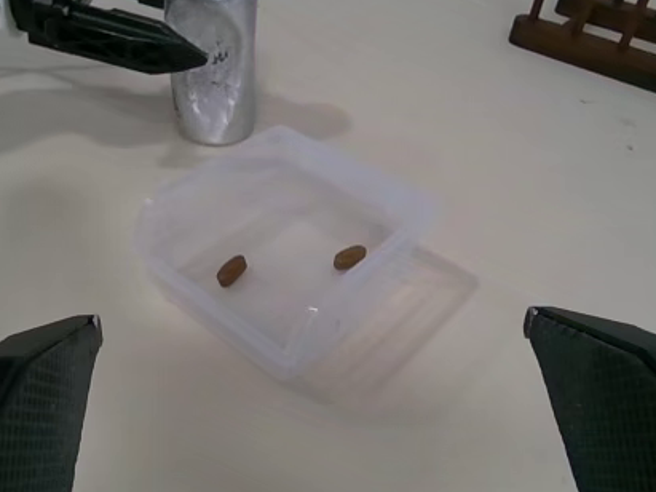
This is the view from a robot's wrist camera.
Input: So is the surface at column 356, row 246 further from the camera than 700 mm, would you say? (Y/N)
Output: N
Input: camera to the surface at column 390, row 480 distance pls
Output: 224 mm
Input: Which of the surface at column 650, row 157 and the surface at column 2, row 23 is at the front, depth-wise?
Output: the surface at column 2, row 23
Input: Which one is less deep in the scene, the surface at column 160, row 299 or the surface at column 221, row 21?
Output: the surface at column 160, row 299
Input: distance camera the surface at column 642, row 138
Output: 434 mm
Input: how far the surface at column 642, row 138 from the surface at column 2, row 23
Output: 388 mm
